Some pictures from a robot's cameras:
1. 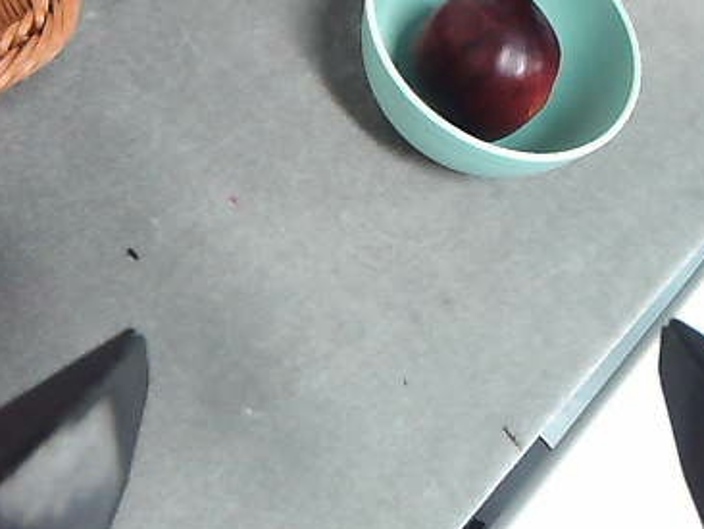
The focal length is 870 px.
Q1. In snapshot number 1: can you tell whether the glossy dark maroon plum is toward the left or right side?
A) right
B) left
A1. A

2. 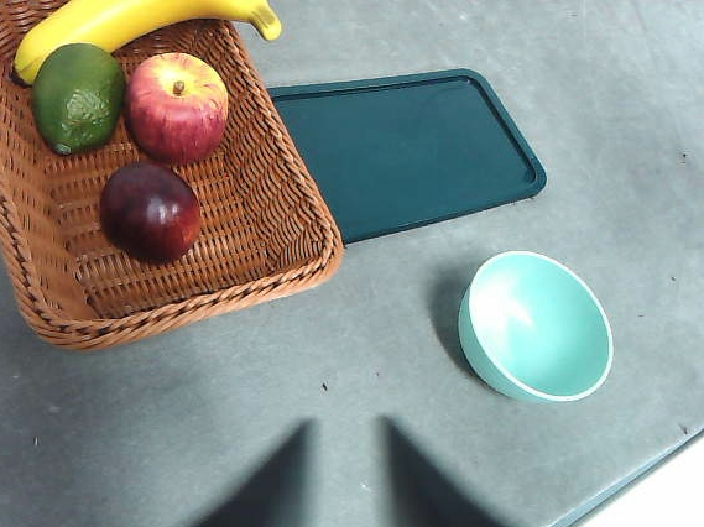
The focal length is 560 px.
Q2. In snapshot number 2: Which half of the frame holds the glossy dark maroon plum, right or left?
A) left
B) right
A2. A

